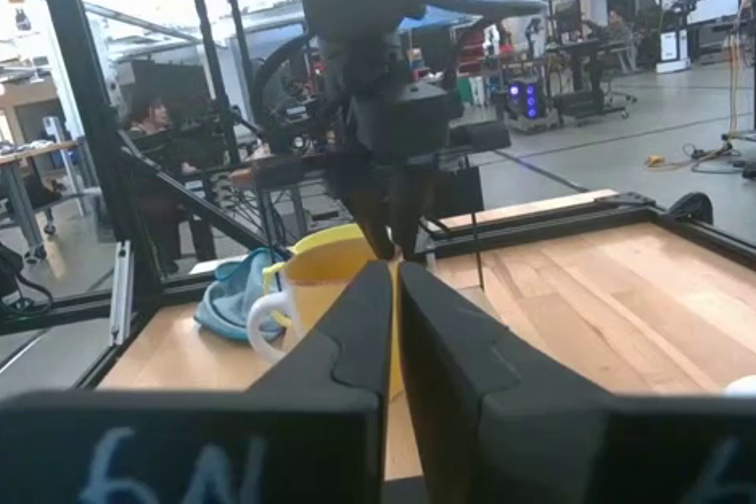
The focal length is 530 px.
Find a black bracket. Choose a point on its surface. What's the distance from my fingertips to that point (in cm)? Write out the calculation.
Where the fingertips would meet: at (390, 304), depth: about 10.9 cm
Black bracket: at (692, 208), depth: about 67.7 cm
Forward = object depth - fingertip depth = 67.7 - 10.9 = 56.8 cm
Right of the fingertips: about 44.9 cm
Down from the fingertips: about -2.7 cm
Total distance = sqrt(forward^2 + right^2 + down^2) = sqrt(56.8^2 + 44.9^2 + (-2.7)^2) = 72.5 cm
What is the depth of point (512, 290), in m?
0.610
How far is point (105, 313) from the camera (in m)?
0.750
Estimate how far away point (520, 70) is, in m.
4.765
